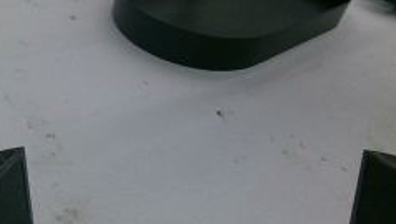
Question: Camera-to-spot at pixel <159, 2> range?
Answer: approx. 0.365 m

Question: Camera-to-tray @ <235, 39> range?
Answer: approx. 0.285 m

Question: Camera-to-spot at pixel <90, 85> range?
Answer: approx. 0.247 m

